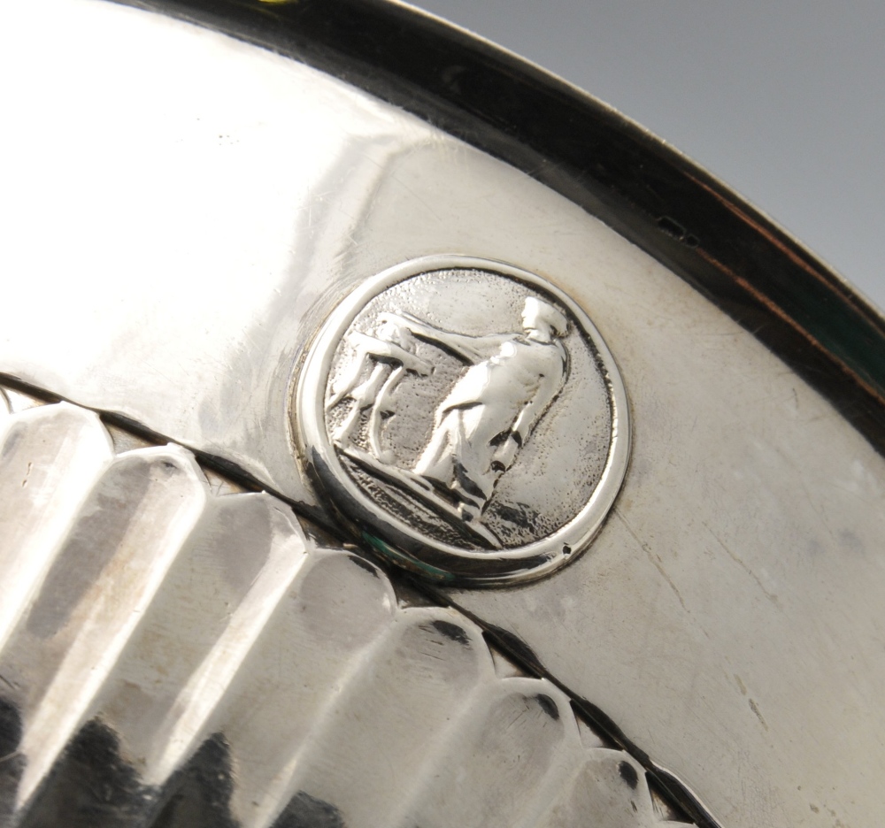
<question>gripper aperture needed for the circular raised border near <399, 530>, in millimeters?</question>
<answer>23 mm</answer>
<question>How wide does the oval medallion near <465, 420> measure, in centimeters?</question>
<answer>2.3 cm</answer>
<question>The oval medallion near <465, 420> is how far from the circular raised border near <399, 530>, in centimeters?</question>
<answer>0.9 cm</answer>
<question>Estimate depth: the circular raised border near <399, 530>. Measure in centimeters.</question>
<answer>8.4 cm</answer>
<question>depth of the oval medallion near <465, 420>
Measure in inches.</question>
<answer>3.4 in</answer>
